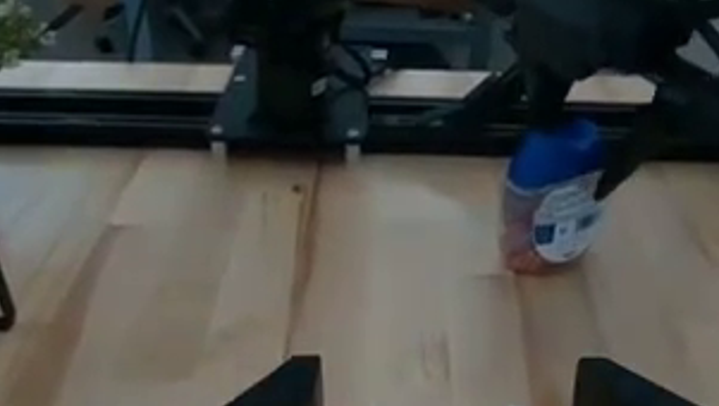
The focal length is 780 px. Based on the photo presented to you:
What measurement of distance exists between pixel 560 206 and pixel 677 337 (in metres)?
0.105

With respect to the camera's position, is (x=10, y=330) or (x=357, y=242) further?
(x=357, y=242)

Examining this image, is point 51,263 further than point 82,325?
Yes

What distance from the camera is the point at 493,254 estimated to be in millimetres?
519

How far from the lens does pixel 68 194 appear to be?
0.583 m

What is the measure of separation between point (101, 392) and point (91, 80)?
429 millimetres

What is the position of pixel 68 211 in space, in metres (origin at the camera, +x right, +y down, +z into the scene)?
(-0.208, 0.007, 0.563)

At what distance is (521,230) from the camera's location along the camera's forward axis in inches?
19.18

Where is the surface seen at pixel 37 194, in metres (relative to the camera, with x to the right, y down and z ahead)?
(-0.237, -0.005, 0.583)

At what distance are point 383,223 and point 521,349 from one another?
0.154 metres

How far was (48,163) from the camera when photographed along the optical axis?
0.624 meters

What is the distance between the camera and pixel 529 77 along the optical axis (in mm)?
463

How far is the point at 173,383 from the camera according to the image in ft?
1.353

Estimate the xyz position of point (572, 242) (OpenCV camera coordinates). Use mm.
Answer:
(137, 26, 492)

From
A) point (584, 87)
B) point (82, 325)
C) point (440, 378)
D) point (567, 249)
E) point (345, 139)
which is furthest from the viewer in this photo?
point (584, 87)

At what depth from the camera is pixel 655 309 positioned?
46.7 centimetres

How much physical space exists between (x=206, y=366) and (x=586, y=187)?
25.0 cm

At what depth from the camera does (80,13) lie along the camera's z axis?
334.4 cm

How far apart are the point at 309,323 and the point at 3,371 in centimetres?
16.8

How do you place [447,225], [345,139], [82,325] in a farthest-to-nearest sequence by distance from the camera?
[345,139] > [447,225] > [82,325]

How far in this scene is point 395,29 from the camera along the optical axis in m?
2.311

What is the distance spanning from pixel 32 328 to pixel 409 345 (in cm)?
21.8
